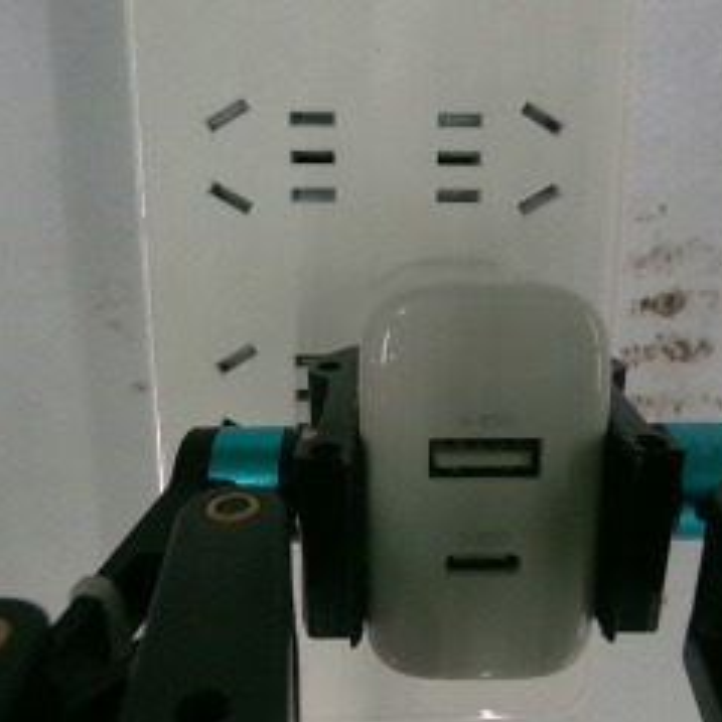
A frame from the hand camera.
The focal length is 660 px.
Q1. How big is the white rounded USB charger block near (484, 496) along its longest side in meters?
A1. 0.052 metres

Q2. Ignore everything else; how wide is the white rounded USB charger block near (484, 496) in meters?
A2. 0.030 metres

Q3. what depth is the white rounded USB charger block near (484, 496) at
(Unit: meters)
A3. 0.083 metres

